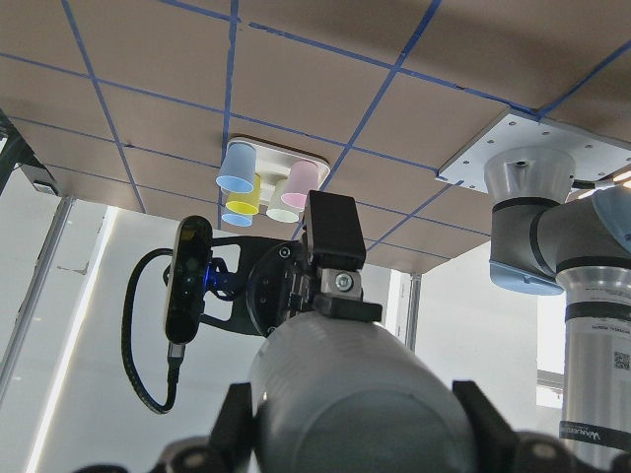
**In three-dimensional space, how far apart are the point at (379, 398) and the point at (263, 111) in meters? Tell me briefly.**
Looks like 0.758 m.

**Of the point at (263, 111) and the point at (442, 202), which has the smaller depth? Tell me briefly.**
Looks like the point at (263, 111).

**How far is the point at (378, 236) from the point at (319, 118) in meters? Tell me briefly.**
The distance is about 0.588 m.

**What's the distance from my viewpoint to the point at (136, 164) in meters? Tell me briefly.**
That's 1.120 m.

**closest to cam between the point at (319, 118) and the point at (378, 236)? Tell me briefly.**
The point at (319, 118) is closer to the camera.

